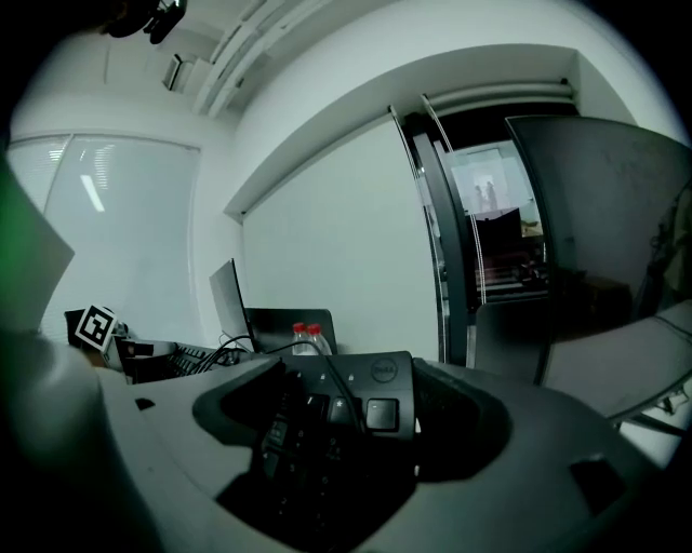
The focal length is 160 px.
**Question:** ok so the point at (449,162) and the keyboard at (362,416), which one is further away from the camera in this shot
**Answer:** The point at (449,162)

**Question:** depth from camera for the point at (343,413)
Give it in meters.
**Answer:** 0.076 m

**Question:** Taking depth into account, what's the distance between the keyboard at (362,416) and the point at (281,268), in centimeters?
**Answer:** 88.4 cm

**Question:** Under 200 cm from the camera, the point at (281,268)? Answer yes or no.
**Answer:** Yes

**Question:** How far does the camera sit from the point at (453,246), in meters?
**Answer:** 0.490 m

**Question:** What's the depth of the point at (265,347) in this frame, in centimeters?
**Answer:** 69.1 cm

